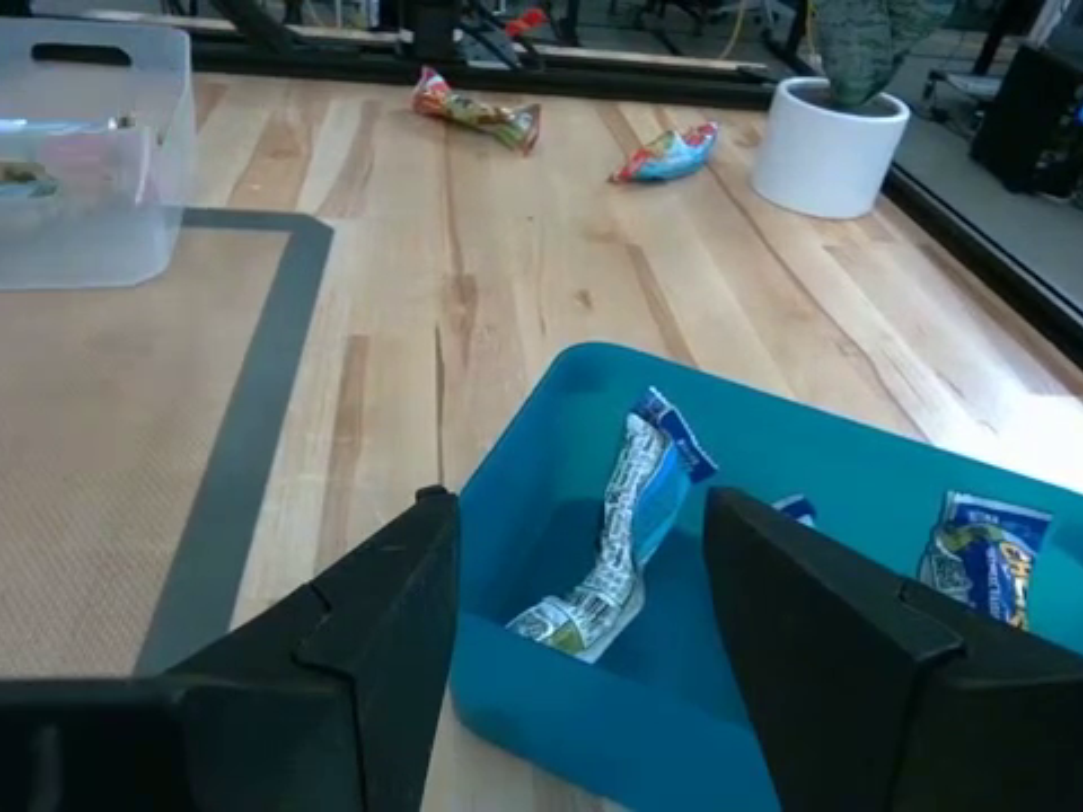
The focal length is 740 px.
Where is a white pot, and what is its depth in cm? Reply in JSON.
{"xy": [826, 154], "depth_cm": 51.3}
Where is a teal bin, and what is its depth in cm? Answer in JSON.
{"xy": [630, 722], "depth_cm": 17.5}
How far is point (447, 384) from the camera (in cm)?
34.3
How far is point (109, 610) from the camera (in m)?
0.235
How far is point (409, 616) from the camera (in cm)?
7.5
